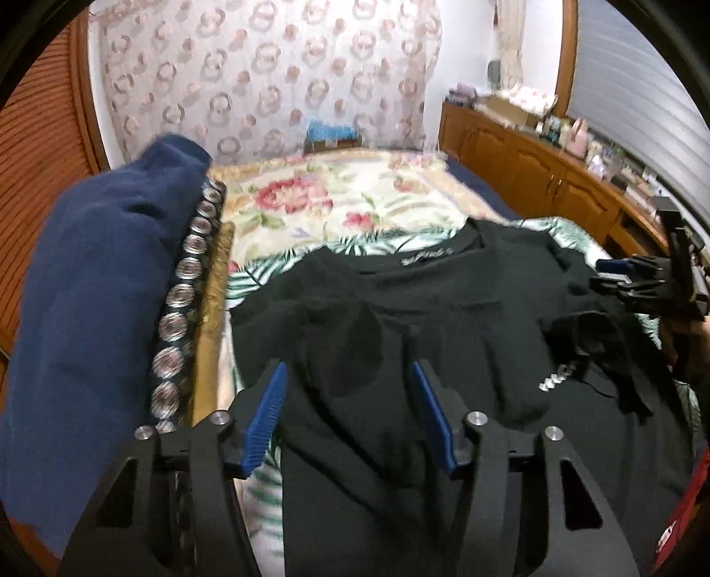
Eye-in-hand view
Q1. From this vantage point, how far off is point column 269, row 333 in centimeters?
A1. 16.8 cm

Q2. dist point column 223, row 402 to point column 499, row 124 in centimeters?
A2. 184.7 cm

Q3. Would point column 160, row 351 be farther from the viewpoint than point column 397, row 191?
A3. no

